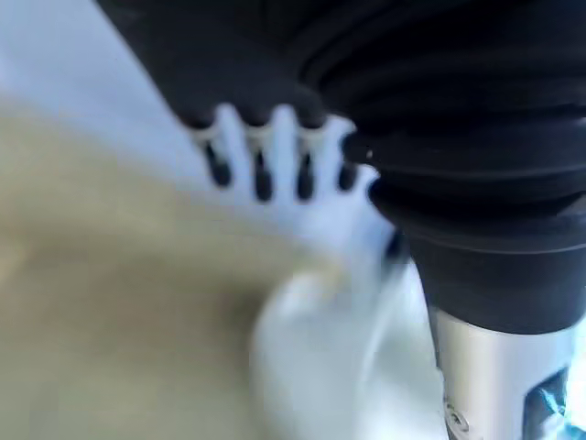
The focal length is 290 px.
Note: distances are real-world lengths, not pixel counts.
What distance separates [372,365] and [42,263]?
0.267m

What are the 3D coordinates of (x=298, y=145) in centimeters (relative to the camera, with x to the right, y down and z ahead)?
(-0.1, -4.8, 15.0)

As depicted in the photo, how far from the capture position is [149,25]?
0.073 meters

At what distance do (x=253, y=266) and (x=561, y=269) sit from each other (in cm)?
22.7

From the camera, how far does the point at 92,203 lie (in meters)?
0.246

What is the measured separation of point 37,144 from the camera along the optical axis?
0.242 meters

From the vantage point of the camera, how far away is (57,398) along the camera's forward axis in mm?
178

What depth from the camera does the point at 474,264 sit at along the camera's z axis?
0.073 metres

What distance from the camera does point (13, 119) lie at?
9.32 inches

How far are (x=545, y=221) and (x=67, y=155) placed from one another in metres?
0.322

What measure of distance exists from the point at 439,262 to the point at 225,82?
8.4 centimetres

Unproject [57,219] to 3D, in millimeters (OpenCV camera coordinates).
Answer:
(-195, -14, 232)

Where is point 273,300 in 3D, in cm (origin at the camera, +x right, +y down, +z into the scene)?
(-2.3, 5.6, 25.1)

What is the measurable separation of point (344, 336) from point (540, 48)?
227mm

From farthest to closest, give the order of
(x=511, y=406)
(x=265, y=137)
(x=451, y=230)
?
(x=265, y=137) > (x=511, y=406) > (x=451, y=230)

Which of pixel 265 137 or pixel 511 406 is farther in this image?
pixel 265 137

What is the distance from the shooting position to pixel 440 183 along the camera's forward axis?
0.066 m

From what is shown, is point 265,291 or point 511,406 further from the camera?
point 265,291

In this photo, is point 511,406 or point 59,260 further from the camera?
point 59,260

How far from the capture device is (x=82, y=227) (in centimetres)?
23.6

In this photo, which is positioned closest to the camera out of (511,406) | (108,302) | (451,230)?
(451,230)

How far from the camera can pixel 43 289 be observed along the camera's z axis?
20.7 centimetres

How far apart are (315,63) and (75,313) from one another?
0.775ft
